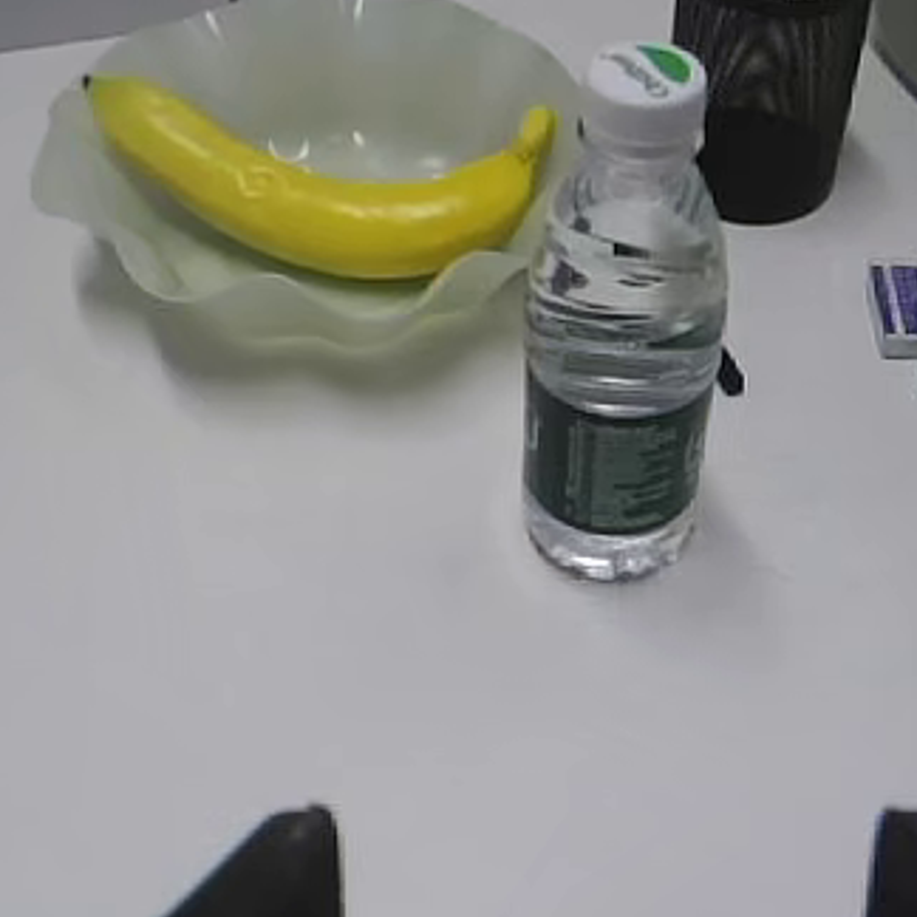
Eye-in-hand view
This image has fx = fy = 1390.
1. Could you tell me whether the bottle at (x=624, y=391) would fit into a gap 0.04 m wide? Answer yes or no.
No
